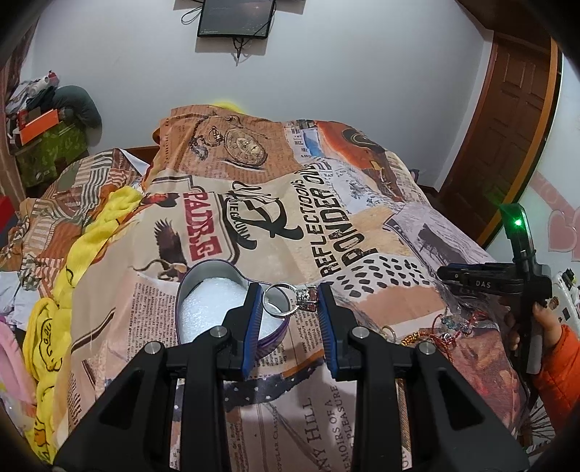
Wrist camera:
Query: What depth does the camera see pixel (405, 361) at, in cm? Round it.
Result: 6
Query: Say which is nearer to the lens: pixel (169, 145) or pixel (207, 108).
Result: pixel (169, 145)
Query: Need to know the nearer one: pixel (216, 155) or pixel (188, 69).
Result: pixel (216, 155)
